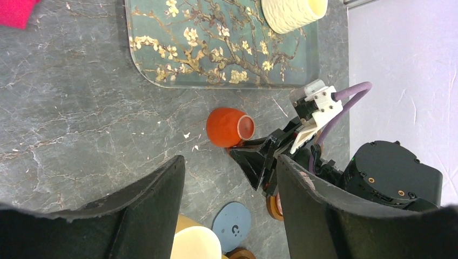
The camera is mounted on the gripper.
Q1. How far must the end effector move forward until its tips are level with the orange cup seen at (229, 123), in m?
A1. 0.15 metres

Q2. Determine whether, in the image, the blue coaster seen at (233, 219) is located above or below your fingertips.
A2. below

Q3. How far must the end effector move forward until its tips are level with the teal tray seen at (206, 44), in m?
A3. 0.24 metres

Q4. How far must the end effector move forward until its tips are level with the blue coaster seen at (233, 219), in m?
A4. 0.06 metres

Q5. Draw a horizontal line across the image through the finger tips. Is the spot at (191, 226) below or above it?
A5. below

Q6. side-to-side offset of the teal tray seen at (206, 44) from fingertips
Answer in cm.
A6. left by 4 centimetres

